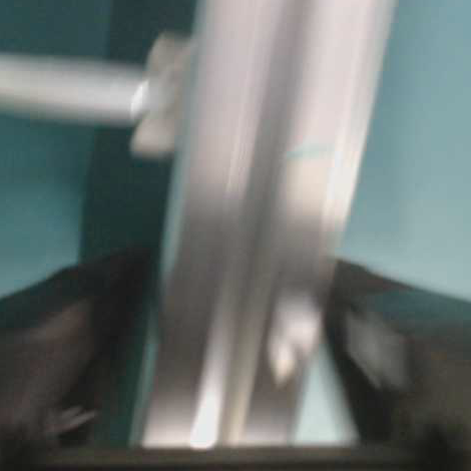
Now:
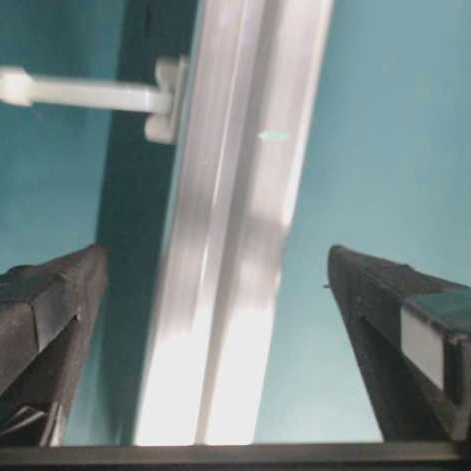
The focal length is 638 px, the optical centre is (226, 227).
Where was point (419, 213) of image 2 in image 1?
out of view
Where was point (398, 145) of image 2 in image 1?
out of view
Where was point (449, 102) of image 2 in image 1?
out of view
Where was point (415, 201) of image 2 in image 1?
out of view
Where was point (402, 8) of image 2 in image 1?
out of view
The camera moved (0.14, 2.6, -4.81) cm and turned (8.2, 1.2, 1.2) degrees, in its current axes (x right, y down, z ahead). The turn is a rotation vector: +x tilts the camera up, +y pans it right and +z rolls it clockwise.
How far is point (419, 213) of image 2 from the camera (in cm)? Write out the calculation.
In image 1: out of view, so can't triangulate
Depth: about 21.6 cm
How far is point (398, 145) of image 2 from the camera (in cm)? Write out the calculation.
In image 1: out of view, so can't triangulate
Depth: about 21.2 cm
